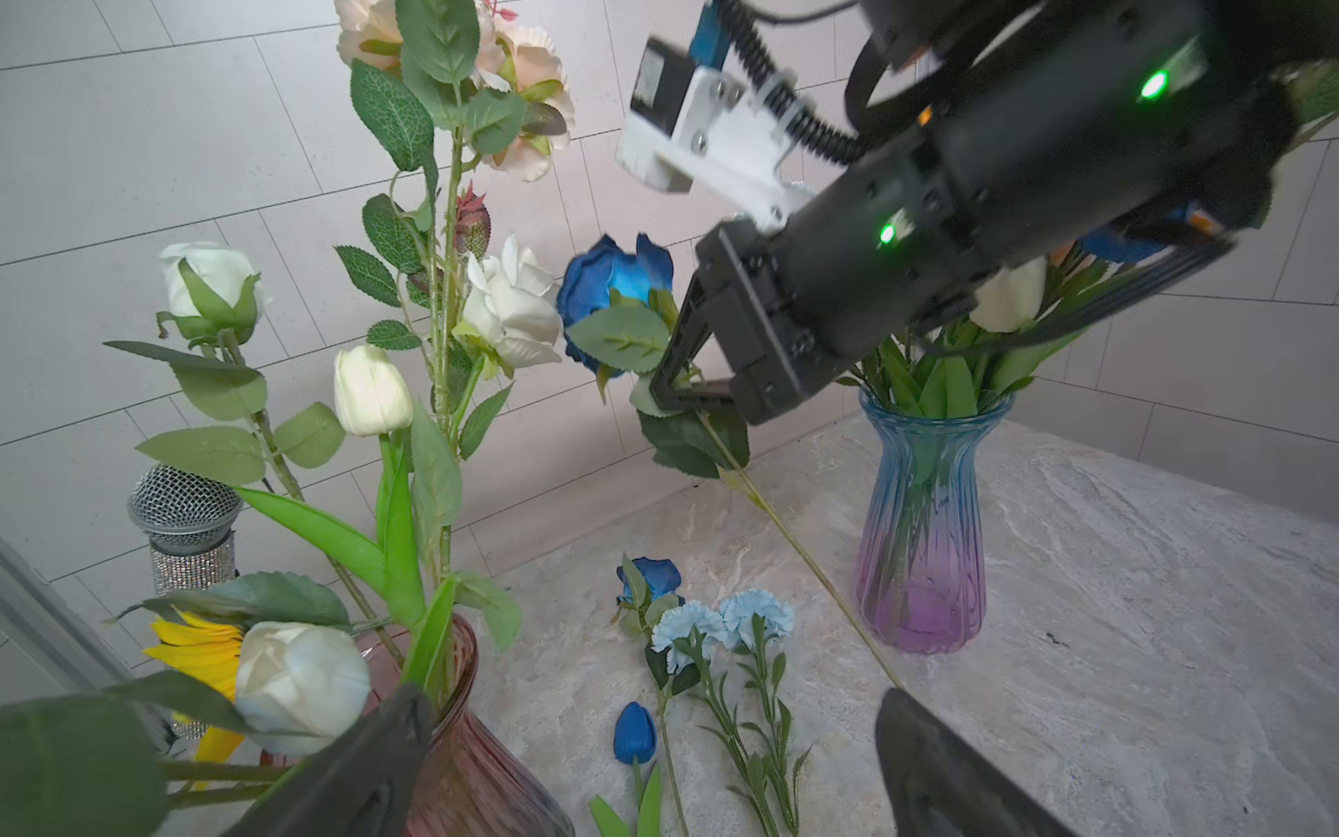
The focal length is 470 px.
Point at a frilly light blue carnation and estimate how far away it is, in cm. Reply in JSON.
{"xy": [750, 602], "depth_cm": 44.4}
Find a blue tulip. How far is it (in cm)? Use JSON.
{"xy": [634, 730], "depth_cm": 38.0}
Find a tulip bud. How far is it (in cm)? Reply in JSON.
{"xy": [374, 402], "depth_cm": 22.9}
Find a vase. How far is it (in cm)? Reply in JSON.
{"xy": [918, 573], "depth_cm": 38.7}
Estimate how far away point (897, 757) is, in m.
0.086
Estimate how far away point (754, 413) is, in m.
0.162
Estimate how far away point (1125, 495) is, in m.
0.495
